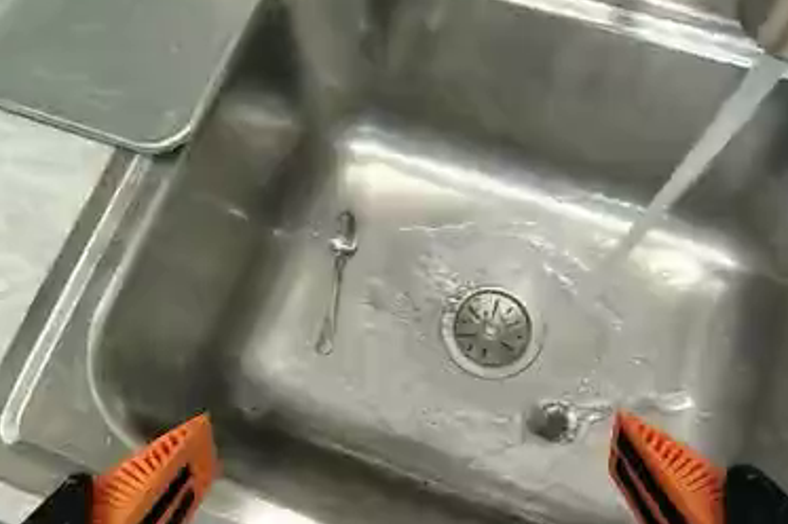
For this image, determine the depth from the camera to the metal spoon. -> Estimated at 55.1 cm.
